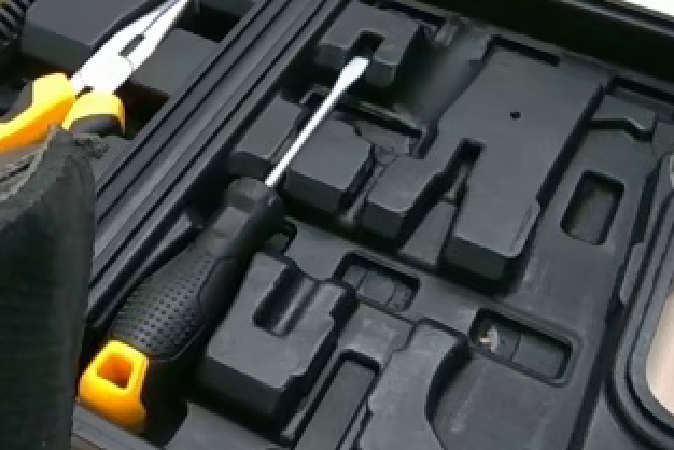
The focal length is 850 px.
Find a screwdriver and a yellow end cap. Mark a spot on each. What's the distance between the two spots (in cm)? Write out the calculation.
Screwdriver: at (175, 306), depth ≈ 23.6 cm
Yellow end cap: at (113, 380), depth ≈ 22.7 cm
Difference across the image ≈ 2.4 cm
Depth difference = 23.6 - 22.7 = 0.9 cm
Total distance = √(difference across the image² + depth difference²) = √(2.4² + 0.9²) = 2.6 cm
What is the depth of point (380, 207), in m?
0.266
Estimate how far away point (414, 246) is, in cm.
26.9
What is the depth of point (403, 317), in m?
0.255
